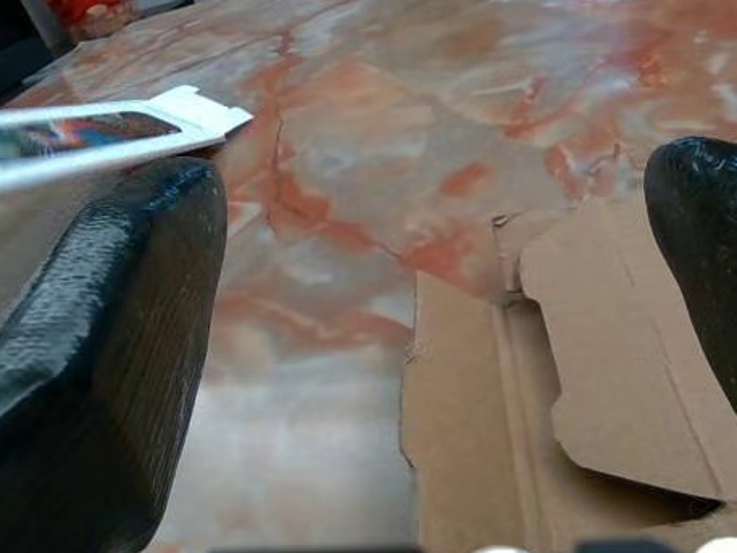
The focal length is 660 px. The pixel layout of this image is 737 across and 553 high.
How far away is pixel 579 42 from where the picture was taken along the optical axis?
1.188ft

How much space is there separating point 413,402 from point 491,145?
169mm

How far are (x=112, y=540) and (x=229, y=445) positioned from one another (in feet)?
0.424

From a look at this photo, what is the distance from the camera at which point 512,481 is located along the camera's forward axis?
0.484ft

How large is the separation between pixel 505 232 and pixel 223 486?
111 mm

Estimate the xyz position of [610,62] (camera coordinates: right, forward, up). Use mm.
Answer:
(125, 330, 111)

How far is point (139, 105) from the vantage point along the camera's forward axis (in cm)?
41.1

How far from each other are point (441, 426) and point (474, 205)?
0.122 m

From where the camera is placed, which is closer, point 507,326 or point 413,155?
point 507,326

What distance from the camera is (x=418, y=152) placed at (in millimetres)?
309

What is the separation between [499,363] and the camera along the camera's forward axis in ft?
0.581

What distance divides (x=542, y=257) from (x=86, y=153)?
0.226m

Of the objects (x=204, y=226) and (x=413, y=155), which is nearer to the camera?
(x=204, y=226)

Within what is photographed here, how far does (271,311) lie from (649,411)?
137 millimetres

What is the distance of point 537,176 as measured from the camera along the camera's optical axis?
0.855 feet

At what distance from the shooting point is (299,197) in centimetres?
30.8

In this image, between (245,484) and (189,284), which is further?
(245,484)

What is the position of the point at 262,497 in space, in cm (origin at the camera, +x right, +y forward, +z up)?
(-2.8, 17.6, -5.7)

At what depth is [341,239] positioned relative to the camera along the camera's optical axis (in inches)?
10.48

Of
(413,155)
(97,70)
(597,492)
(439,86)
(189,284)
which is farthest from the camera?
(97,70)

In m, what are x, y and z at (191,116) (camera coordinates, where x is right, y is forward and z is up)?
(-0.114, 0.415, 0.103)

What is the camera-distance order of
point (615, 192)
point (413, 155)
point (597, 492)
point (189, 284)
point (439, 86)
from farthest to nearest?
point (439, 86) → point (413, 155) → point (615, 192) → point (597, 492) → point (189, 284)

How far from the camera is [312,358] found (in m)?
0.214
